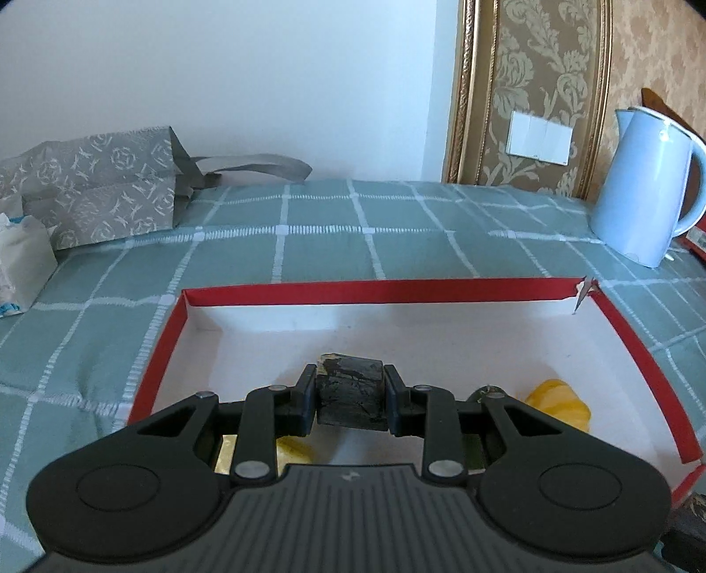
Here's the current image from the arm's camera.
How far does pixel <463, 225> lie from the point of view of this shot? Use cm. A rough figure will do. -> 38 centimeters
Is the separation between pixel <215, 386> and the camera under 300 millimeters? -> yes
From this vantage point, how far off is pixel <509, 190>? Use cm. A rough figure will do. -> 53 centimeters
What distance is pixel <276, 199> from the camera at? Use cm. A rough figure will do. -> 41 centimeters
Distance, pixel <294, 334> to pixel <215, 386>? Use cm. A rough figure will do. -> 6 centimeters
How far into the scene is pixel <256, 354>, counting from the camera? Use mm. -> 201 millimeters
